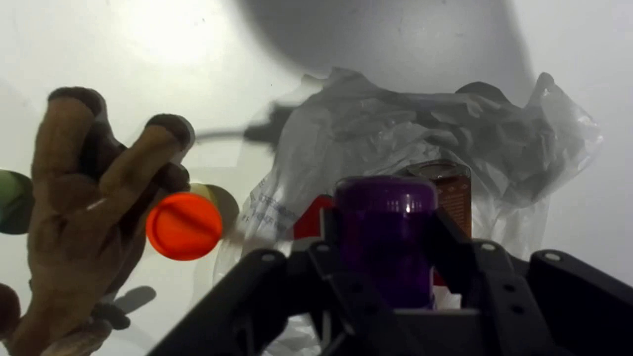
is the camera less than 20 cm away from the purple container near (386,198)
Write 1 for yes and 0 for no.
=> 1
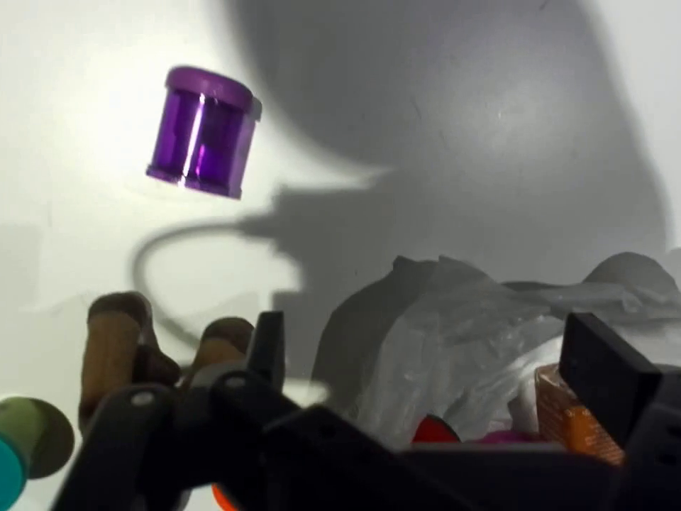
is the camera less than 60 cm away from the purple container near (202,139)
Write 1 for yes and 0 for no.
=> 1
